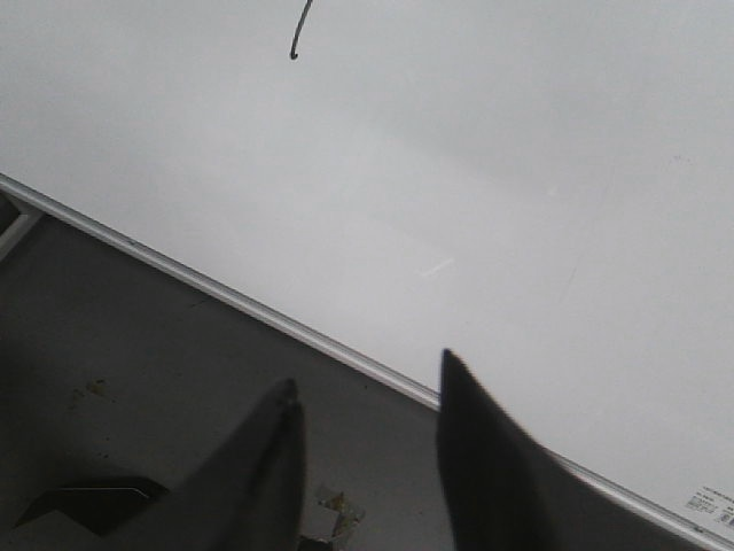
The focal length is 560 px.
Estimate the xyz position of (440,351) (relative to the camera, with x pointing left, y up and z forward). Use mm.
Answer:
(-62, -71, 452)

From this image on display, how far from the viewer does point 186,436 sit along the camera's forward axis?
3.745 ft

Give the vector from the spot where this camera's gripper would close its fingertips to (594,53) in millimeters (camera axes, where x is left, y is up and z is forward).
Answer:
(-125, 148, 199)

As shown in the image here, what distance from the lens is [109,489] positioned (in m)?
0.976

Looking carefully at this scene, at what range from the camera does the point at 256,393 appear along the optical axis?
118.4 centimetres

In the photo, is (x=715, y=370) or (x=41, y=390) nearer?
(x=715, y=370)

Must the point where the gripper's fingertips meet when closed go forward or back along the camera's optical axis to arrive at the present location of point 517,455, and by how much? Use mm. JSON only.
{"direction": "back", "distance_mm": 36}

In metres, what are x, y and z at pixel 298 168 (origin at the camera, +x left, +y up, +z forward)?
(0.049, 0.071, 0.427)

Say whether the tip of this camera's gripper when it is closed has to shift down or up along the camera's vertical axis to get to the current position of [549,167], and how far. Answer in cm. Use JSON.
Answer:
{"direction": "up", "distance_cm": 9.1}

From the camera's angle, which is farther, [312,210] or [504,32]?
[312,210]

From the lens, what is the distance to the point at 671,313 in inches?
14.37

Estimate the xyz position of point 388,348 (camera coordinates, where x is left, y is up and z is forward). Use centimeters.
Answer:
(-2.1, -7.2, 47.1)

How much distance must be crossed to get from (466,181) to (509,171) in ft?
0.098

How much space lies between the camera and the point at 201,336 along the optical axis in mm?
1232

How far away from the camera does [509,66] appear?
33.6 centimetres

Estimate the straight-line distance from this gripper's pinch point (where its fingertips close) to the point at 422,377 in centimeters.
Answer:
36.2

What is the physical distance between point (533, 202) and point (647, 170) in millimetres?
67

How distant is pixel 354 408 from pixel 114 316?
0.565 meters

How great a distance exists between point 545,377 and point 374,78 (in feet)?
0.816

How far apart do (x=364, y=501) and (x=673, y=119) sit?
3.179ft

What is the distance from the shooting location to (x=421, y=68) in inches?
14.08

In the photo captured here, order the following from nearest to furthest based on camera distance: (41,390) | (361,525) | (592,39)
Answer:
(592,39)
(361,525)
(41,390)

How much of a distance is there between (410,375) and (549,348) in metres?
0.120

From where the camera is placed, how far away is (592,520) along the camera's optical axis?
65mm

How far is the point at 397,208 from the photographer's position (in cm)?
41.0

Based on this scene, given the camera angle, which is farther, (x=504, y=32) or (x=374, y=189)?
(x=374, y=189)

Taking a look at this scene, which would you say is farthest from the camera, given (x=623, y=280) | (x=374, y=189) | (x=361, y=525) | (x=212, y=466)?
(x=361, y=525)
